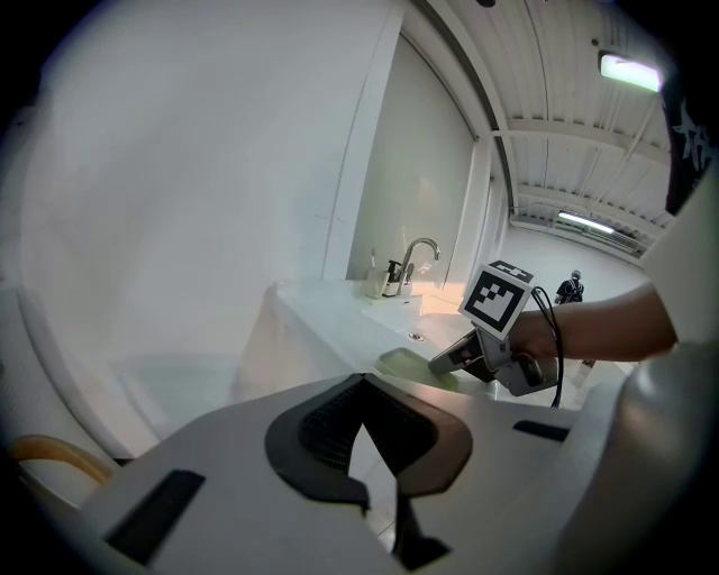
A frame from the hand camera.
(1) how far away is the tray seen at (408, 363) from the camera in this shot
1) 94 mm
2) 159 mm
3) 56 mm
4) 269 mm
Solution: 4
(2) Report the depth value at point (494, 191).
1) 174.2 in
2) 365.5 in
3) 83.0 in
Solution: 3
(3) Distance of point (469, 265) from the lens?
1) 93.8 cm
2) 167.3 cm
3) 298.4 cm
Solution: 2
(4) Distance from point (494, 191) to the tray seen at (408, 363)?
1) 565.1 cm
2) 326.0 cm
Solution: 2
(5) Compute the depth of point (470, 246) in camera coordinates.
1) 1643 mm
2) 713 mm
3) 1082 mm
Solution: 1
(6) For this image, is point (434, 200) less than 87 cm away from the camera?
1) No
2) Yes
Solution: 1
